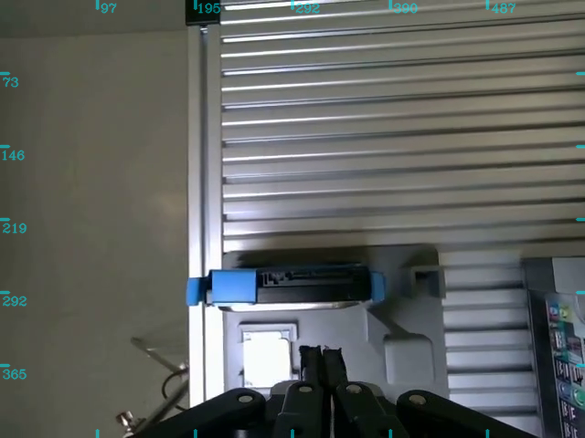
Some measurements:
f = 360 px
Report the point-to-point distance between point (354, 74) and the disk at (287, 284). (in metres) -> About 0.27 metres.
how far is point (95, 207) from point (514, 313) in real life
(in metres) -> About 1.32 metres apart.
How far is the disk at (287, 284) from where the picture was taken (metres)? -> It's roughly 0.21 metres from the lens.
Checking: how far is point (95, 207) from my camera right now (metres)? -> Around 1.28 metres.
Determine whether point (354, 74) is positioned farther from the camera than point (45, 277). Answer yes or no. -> No
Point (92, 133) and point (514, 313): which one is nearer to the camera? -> Point (514, 313), by the look of it.
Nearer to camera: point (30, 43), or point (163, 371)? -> The closer one is point (163, 371).
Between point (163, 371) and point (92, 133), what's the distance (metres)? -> Somewhere around 0.89 metres.
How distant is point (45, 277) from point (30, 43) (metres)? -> Roughly 0.91 metres in a straight line.
